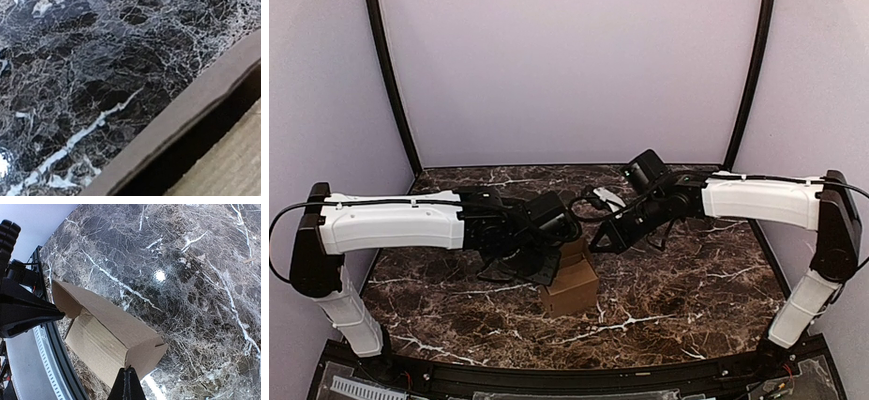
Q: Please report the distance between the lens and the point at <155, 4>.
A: Around 23.1 centimetres.
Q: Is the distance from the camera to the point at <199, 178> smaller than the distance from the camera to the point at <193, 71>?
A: Yes.
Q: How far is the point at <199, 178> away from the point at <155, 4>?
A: Around 15.5 centimetres.
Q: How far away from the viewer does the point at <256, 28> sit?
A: Around 22.9 centimetres.
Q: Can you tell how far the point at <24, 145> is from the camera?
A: Around 21.5 centimetres.
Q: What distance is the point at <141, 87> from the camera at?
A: Around 22.1 centimetres.
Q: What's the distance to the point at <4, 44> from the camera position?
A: Around 22.6 centimetres.
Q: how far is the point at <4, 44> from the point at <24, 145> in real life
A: Around 7.8 centimetres.
